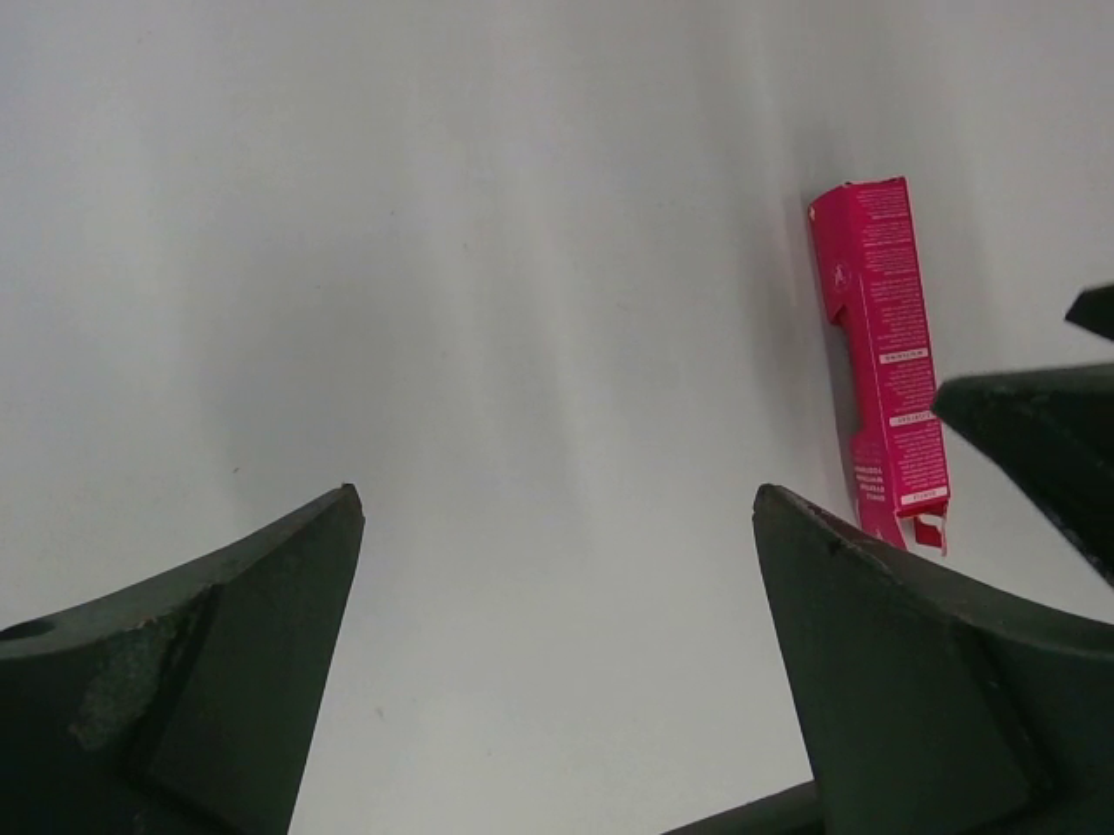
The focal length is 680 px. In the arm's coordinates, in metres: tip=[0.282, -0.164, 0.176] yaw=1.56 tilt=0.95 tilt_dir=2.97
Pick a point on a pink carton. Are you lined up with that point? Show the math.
Pink carton: pixel (860, 225)
Where the gripper would land if it went straight down: (481, 481)
Error right in the image ≈ 0.170 m
Error up in the image ≈ 0.116 m
Image right, in the arm's axes = (cos(yaw), sin(yaw)) = (cos(1.56), sin(1.56)) = (0.011, 1.000)
Image up, in the arm's axes = (-sin(yaw), cos(yaw)) = (-1.000, 0.011)
Move = error right × image right + error up × image up = 0.170 × (0.011, 1.000) + 0.116 × (-1.000, 0.011) = (-0.114, 0.171) m
Target = tip + move = (0.282, -0.164) + (-0.114, 0.171) = (0.168, 0.007) m
Distance to move = √((-0.114)² + 0.171²) = 0.206 m
Lined up (within 0.02 m)? 0.206 ≥ 0.02, so no
